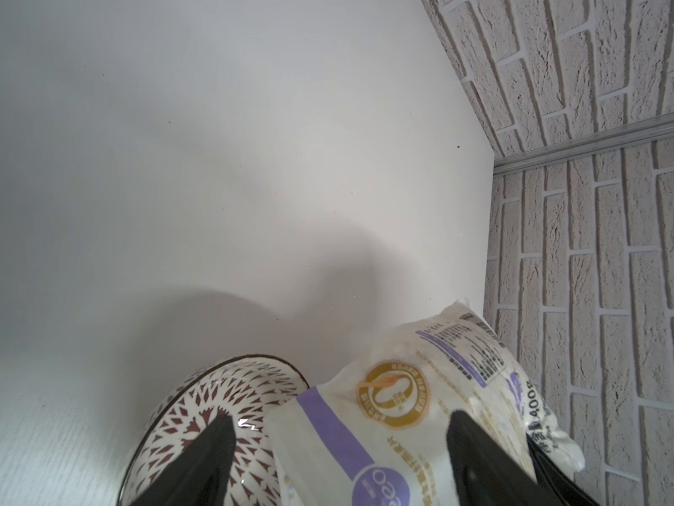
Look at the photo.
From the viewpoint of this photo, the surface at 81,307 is 16 centimetres away.
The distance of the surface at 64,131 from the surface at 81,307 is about 9 centimetres.
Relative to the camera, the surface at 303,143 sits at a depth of 27 centimetres.
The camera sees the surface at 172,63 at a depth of 20 centimetres.
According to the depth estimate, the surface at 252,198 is 23 centimetres from the camera.
